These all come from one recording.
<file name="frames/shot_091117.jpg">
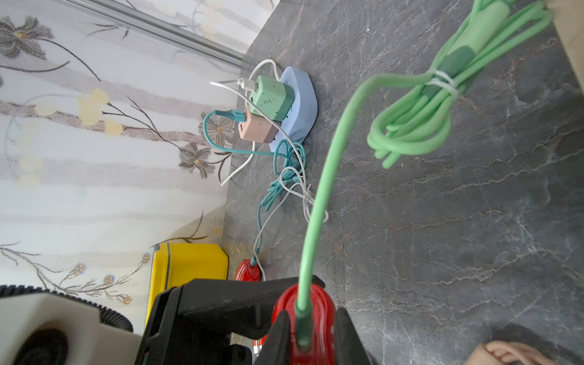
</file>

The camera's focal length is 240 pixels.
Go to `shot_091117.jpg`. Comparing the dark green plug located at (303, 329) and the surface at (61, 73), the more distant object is the surface at (61, 73).
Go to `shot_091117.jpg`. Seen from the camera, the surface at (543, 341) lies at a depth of 10.7 cm.
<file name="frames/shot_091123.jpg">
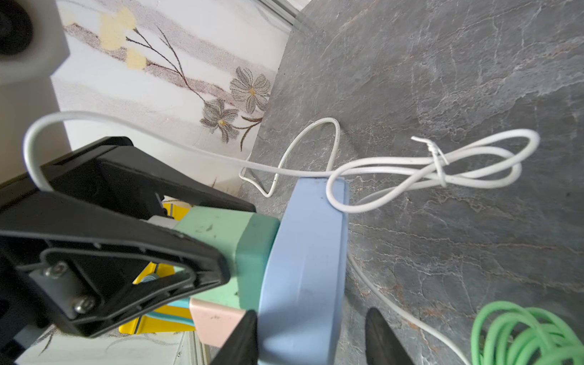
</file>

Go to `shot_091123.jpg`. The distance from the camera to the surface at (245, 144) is 66.5 cm.
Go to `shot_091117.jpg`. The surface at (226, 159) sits 76.3 cm from the camera.
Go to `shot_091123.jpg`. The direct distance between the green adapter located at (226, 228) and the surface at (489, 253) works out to 14.4 cm.
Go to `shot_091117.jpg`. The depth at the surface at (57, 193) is 58.4 cm.
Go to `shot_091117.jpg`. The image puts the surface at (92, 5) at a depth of 60.5 cm.
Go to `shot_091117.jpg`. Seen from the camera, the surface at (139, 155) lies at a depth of 66.0 cm.
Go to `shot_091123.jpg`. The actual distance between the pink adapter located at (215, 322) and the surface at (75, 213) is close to 6.8 cm.
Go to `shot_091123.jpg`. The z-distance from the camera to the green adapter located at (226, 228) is 10.2 cm.
